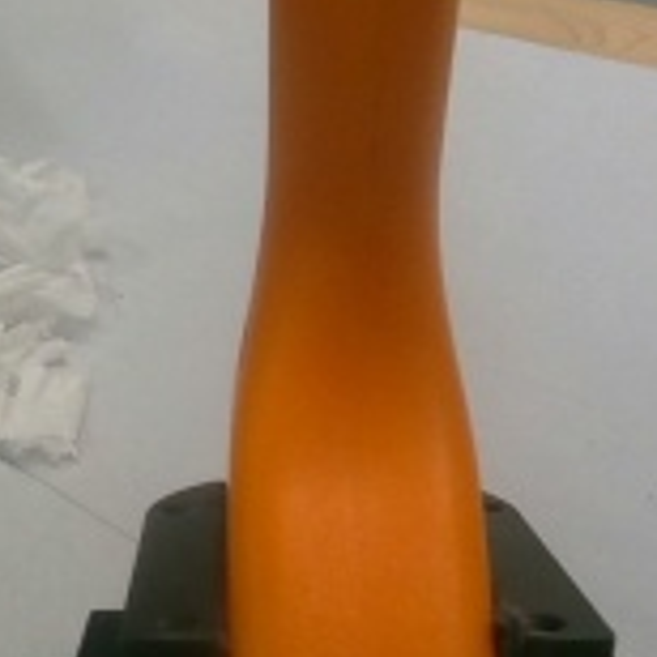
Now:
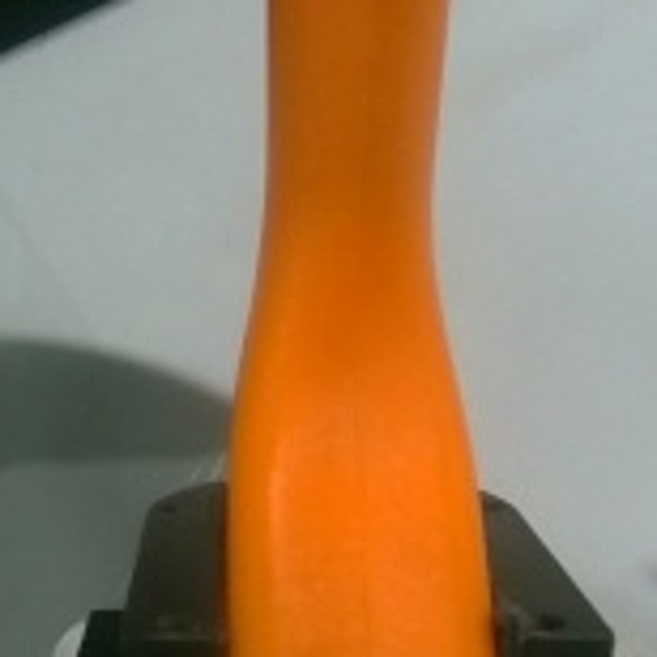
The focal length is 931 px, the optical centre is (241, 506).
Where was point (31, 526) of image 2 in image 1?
out of view
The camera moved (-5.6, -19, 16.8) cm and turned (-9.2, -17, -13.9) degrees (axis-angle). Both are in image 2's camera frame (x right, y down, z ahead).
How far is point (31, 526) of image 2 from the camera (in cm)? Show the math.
In image 1: out of view, so can't triangulate
Depth ≈ 22.0 cm
